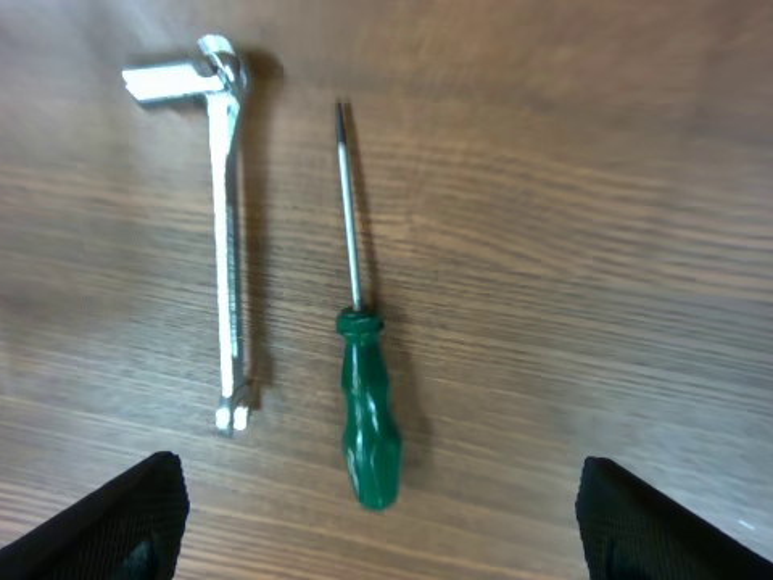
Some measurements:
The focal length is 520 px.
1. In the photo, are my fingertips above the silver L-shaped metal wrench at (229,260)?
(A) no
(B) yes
(A) no
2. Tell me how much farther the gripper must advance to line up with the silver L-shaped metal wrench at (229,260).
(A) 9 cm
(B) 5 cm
(A) 9 cm
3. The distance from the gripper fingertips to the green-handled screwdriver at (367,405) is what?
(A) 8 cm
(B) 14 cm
(A) 8 cm
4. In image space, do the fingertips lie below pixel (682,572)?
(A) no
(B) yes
(A) no
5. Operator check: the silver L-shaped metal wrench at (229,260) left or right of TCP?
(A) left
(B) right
(A) left
